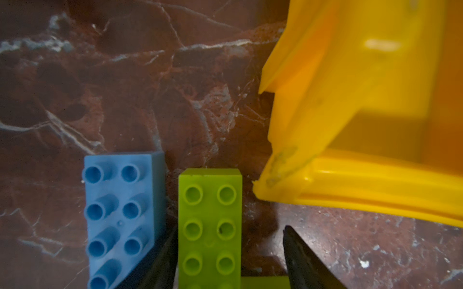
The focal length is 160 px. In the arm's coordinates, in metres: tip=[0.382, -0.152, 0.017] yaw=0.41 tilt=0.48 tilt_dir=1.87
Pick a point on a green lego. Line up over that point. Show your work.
Green lego: at (209, 188)
Spot straight below the gripper: (229, 237)
Gap right in the picture ≈ -0.011 m
Gap up in the picture ≈ 0.031 m
Picture right, in the arm's axes = (cos(yaw), sin(yaw)) = (cos(0.41), sin(0.41)) = (0.917, 0.399)
Picture up, in the arm's axes = (-sin(yaw), cos(yaw)) = (-0.399, 0.917)
Move = gap right · picture right + gap up · picture up = -0.011 · (0.917, 0.399) + 0.031 · (-0.399, 0.917) = (-0.022, 0.024) m
Target = tip + move = (0.382, -0.152) + (-0.022, 0.024) = (0.360, -0.128) m
Distance to move = √((-0.022)² + 0.024²) = 0.033 m
Lined up already (within 0.02 m)? 0.033 ≥ 0.02, so no
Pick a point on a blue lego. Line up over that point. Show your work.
Blue lego: at (124, 212)
Spot straight below the gripper: (229, 237)
Gap right in the picture ≈ -0.051 m
Gap up in the picture ≈ 0.021 m
Picture right, in the arm's axes = (cos(yaw), sin(yaw)) = (cos(0.41), sin(0.41)) = (0.917, 0.399)
Picture up, in the arm's axes = (-sin(yaw), cos(yaw)) = (-0.399, 0.917)
Move = gap right · picture right + gap up · picture up = -0.051 · (0.917, 0.399) + 0.021 · (-0.399, 0.917) = (-0.055, -0.001) m
Target = tip + move = (0.382, -0.152) + (-0.055, -0.001) = (0.327, -0.153) m
Distance to move = √((-0.055)² + (-0.001)²) = 0.055 m
Lined up already (within 0.02 m)? 0.055 ≥ 0.02, so no
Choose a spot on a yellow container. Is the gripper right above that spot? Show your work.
Yellow container: at (401, 90)
Spot straight below the gripper: (229, 237)
Gap right in the picture ≈ 0.109 m
Gap up in the picture ≈ 0.082 m
Picture right, in the arm's axes = (cos(yaw), sin(yaw)) = (cos(0.41), sin(0.41)) = (0.917, 0.399)
Picture up, in the arm's axes = (-sin(yaw), cos(yaw)) = (-0.399, 0.917)
Move = gap right · picture right + gap up · picture up = 0.109 · (0.917, 0.399) + 0.082 · (-0.399, 0.917) = (0.067, 0.119) m
Target = tip + move = (0.382, -0.152) + (0.067, 0.119) = (0.449, -0.033) m
Distance to move = √(0.067² + 0.119²) = 0.137 m
Lined up (within 0.02 m)? 0.137 ≥ 0.02, so no
